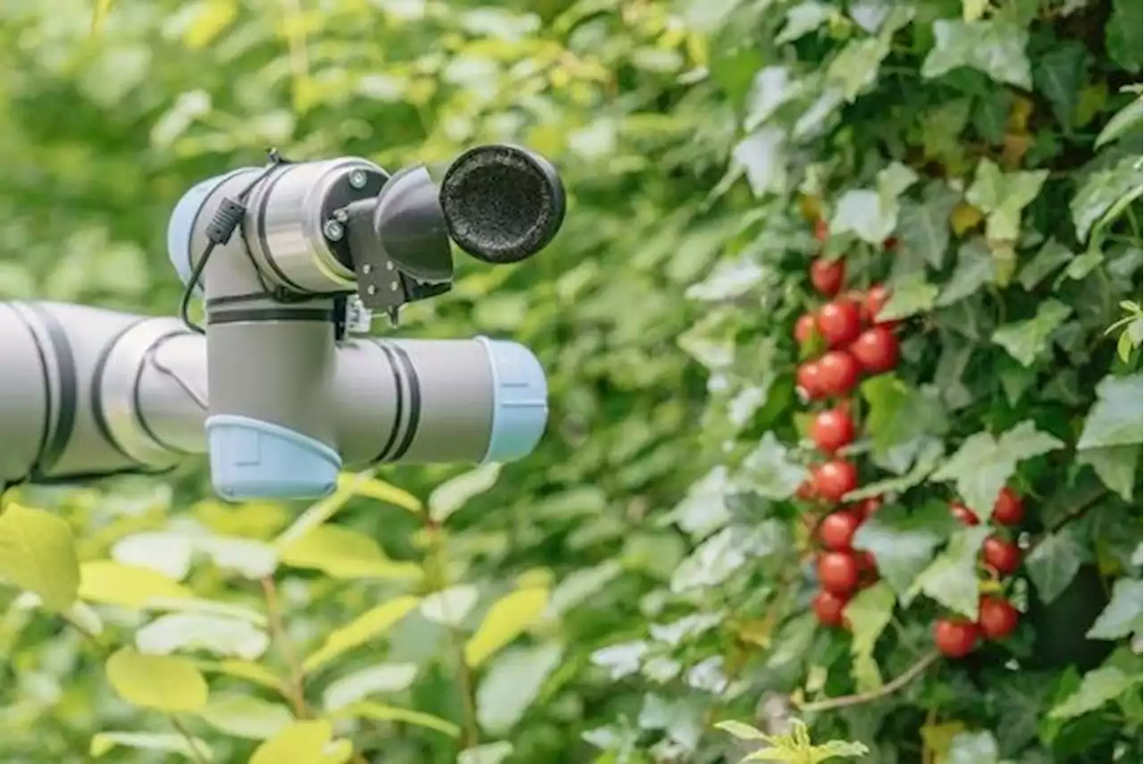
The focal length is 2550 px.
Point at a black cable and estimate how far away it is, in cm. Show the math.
Pixel: (222, 236)
Edges: (183, 323), (273, 149)
Apparent span = √((273 − 183)² + (323 − 149)²) = 196 px
True span ≈ 10.6 cm
Distance from the camera = focal length × true span ÷ apparent span = 2550 × 10.6 ÷ 196 = 137.9 cm
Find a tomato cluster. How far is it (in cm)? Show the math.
Pixel: (833, 420)
Edges: (822, 224), (836, 625)
Apparent span = √((836 − 822)² + (625 − 224)²) = 401 px
True span ≈ 26.0 cm
Distance from the camera = focal length × true span ÷ apparent span = 2550 × 26.0 ÷ 401 = 165.3 cm
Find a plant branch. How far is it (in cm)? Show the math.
Pixel: (873, 693)
Edges: (804, 713), (939, 657)
Apparent span = √((939 − 804)² + (713 − 657)²) = 146 px
True span ≈ 9.2 cm
Distance from the camera = focal length × true span ÷ apparent span = 2550 × 9.2 ÷ 146 = 160.7 cm
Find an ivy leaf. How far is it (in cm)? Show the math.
Pixel: (992, 464)
Edges: (956, 487), (1046, 432)
Apparent span = √((1046 − 956)² + (487 − 432)²) = 105 px
True span ≈ 6.3 cm
Distance from the camera = focal length × true span ÷ apparent span = 2550 × 6.3 ÷ 105 = 153.0 cm
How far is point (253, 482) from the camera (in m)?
1.367
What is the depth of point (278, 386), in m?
1.378
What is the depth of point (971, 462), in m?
1.539
